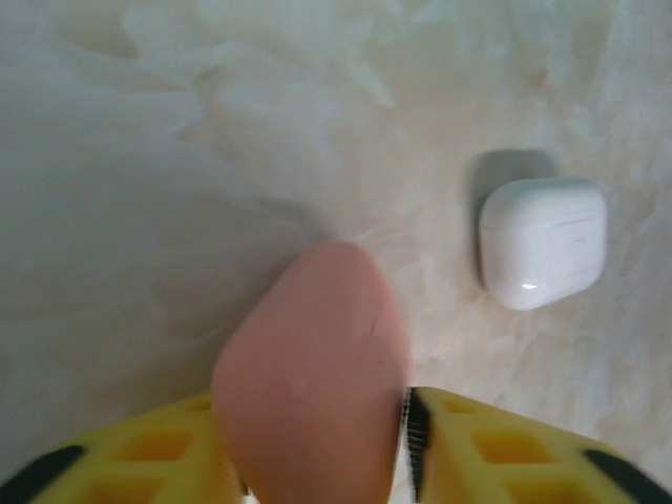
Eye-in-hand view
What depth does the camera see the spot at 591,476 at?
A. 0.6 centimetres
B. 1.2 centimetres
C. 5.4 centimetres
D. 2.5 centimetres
C. 5.4 centimetres
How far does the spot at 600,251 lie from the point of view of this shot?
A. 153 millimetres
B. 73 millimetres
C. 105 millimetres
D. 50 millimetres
A. 153 millimetres
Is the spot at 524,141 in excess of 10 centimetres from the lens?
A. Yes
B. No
A. Yes
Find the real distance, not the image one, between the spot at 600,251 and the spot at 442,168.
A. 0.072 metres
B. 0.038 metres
A. 0.072 metres
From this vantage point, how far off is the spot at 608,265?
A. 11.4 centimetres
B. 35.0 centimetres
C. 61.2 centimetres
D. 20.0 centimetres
D. 20.0 centimetres
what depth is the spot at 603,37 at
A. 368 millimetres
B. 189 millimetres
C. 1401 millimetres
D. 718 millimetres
B. 189 millimetres
